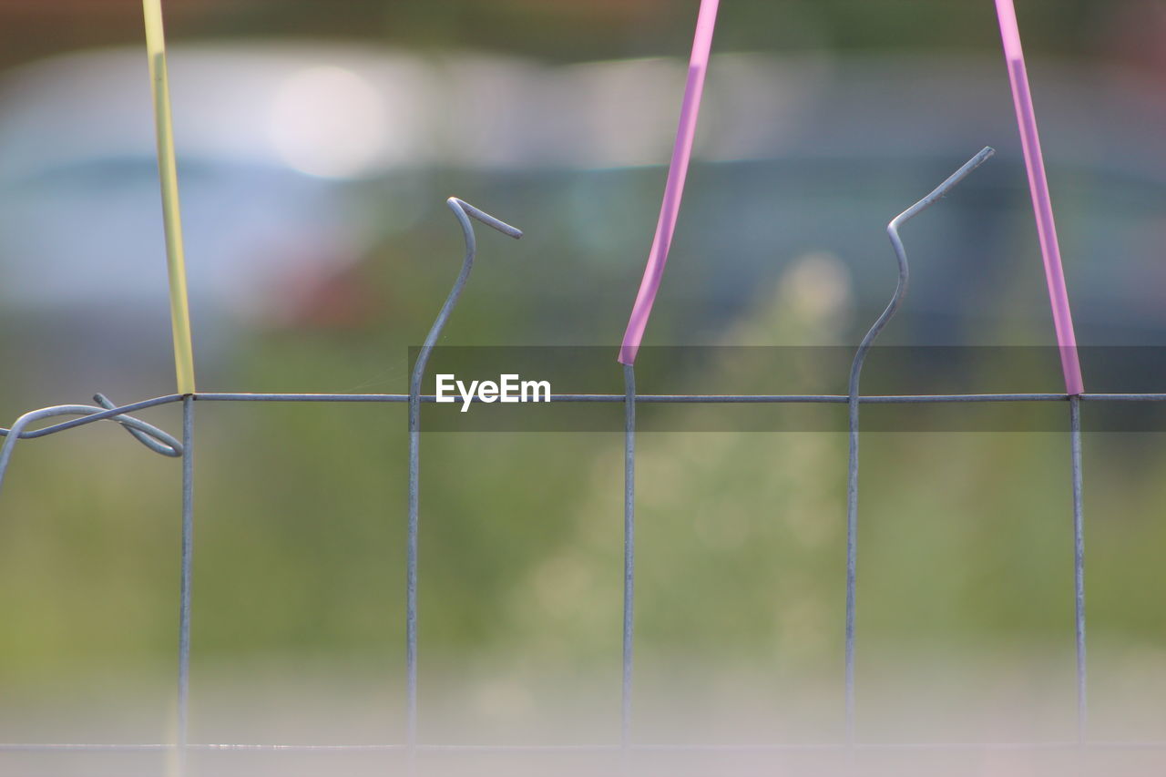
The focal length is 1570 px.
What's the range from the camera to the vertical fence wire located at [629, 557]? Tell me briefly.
Somewhere near 365 millimetres.
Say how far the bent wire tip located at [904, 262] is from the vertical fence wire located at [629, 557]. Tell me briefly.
~92 millimetres
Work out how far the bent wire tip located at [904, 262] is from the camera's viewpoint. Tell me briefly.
It's about 358 millimetres away.
